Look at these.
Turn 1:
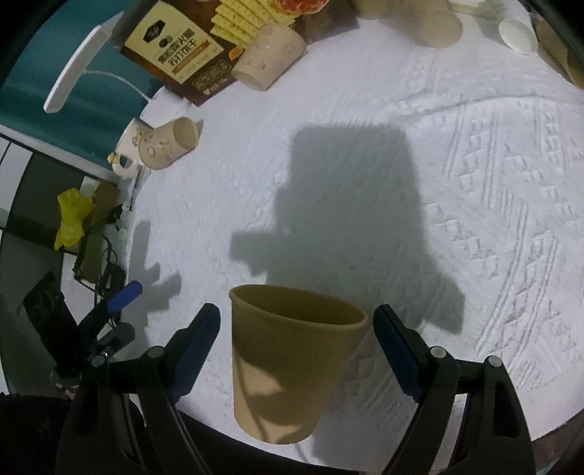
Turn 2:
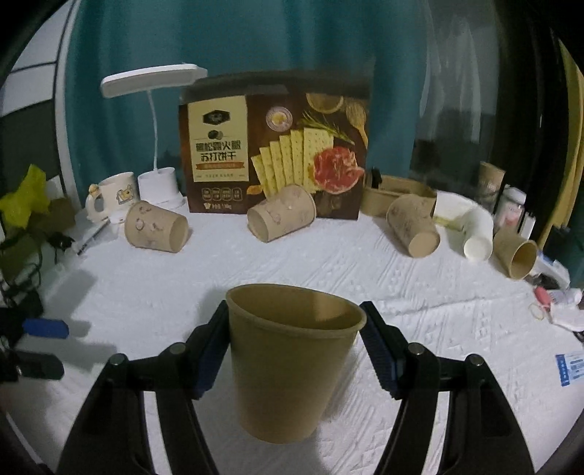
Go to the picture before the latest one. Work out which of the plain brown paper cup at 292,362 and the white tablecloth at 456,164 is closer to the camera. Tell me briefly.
Pretty sure it's the plain brown paper cup.

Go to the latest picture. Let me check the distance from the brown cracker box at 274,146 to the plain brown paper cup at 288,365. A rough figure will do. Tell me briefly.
It's about 34 cm.

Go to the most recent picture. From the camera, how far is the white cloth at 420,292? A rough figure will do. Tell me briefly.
Close to 24 cm.

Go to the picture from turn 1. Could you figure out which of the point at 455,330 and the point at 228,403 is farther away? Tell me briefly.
The more distant is the point at 228,403.

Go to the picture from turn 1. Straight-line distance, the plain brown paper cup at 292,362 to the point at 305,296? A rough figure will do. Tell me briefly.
Roughly 5 cm in a straight line.

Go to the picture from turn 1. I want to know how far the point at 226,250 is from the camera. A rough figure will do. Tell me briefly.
Maybe 20 cm.

